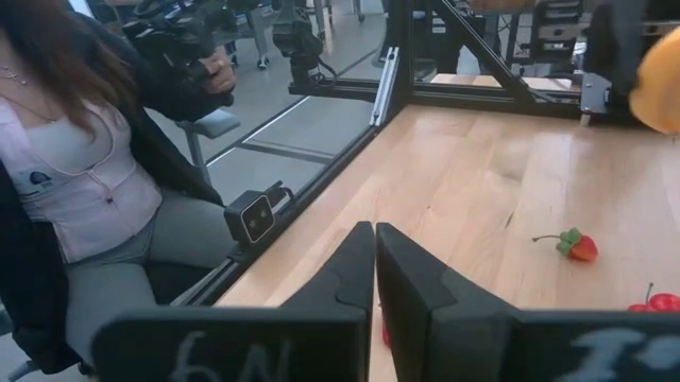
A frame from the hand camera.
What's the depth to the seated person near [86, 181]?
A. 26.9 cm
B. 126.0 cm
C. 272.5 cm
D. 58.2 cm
D

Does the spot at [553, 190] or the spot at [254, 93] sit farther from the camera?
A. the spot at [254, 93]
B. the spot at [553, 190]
A

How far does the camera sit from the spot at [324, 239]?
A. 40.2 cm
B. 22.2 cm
A

